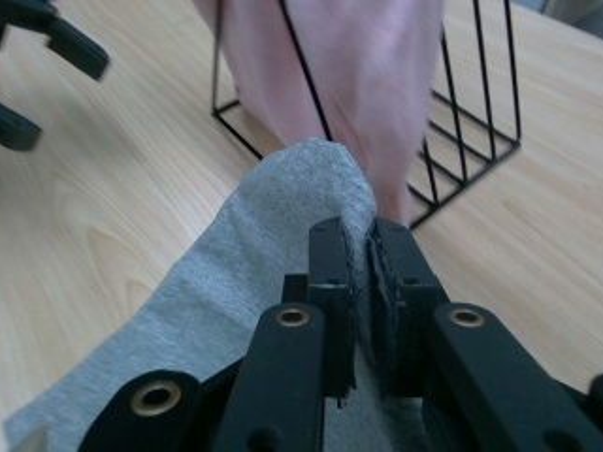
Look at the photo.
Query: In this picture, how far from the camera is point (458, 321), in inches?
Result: 2.6
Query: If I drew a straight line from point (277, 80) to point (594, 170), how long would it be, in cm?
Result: 23.8
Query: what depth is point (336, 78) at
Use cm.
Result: 18.9
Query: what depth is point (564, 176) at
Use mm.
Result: 286
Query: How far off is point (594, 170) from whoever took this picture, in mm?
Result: 287
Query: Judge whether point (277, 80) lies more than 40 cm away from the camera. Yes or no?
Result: no
